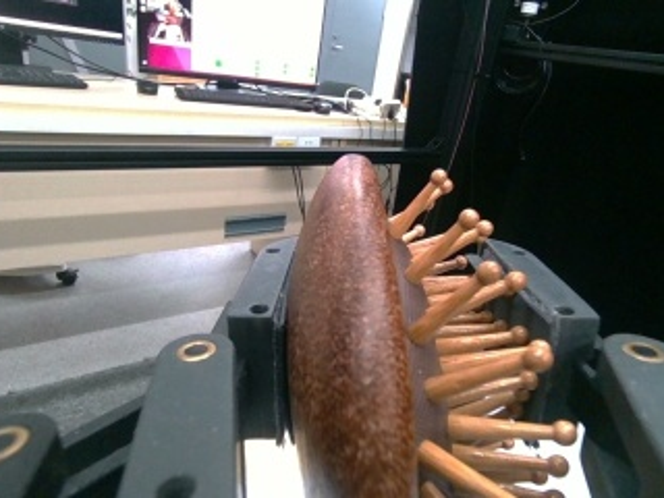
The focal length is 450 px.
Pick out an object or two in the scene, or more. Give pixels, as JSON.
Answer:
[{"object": "brush", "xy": [351, 343]}]

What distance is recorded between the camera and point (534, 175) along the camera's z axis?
1332mm

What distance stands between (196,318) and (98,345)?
1.045 feet

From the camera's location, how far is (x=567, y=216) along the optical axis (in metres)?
1.247

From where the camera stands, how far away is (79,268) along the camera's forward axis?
180.0cm

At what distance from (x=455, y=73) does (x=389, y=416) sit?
1.350 metres

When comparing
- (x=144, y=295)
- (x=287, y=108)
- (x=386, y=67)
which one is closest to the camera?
(x=287, y=108)

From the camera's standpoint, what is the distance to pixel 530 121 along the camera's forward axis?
4.319 feet

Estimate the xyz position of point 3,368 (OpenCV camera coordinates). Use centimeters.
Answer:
(-92.5, 33.6, 128.7)

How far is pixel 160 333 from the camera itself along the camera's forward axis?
59.52 inches

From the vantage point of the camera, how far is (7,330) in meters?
1.421

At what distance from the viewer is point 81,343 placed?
55.92 inches

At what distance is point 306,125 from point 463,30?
1.698 ft

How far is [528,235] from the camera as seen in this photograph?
1371 millimetres

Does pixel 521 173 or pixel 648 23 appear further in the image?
pixel 521 173

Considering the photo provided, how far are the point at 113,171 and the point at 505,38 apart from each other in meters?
1.114

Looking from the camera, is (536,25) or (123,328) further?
(123,328)

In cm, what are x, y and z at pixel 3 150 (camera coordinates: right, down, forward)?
(-56.2, -16.9, 78.3)
